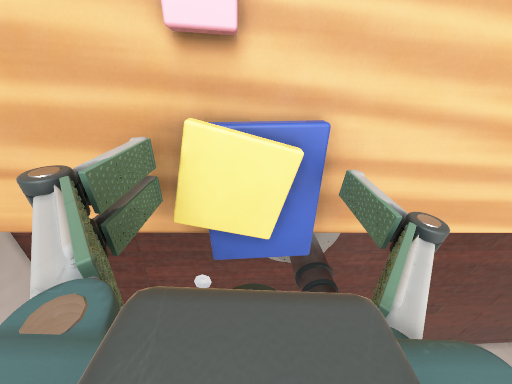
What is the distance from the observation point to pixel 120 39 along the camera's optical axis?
14.8 centimetres

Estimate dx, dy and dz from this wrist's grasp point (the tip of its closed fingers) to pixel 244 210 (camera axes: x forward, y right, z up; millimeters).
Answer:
(14, -7, -31)

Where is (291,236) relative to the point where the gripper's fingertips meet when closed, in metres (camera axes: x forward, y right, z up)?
(0.053, 0.045, -0.064)

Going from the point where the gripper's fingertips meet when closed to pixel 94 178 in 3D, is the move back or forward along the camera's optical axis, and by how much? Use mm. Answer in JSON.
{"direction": "back", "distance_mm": 70}

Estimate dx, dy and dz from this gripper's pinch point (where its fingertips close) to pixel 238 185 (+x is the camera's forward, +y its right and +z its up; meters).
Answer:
(0.000, -0.012, -0.007)

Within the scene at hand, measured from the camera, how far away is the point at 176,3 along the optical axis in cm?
12.9

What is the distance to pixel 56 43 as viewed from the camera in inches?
5.79

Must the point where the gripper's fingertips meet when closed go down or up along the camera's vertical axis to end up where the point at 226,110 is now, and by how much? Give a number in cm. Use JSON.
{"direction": "up", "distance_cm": 6.0}

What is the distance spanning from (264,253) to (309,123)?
0.507ft

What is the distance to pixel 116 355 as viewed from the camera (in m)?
0.018

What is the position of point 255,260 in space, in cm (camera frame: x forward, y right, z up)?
(131.3, -0.3, -45.7)

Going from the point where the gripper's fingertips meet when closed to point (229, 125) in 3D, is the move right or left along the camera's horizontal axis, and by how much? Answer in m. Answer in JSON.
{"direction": "left", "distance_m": 0.018}

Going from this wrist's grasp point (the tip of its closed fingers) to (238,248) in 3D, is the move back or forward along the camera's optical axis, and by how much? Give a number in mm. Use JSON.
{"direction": "forward", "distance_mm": 57}

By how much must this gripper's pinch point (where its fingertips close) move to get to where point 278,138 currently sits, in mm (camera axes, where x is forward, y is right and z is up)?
(-3, 24, 34)

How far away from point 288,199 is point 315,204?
0.030 m

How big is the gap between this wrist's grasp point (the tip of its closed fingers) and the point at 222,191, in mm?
29

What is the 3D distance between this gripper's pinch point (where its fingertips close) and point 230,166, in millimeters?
21

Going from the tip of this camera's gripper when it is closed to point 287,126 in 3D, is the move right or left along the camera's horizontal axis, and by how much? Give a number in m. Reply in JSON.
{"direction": "right", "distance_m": 0.031}

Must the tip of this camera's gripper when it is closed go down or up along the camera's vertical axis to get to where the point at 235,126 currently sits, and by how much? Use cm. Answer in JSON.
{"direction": "up", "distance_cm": 4.3}
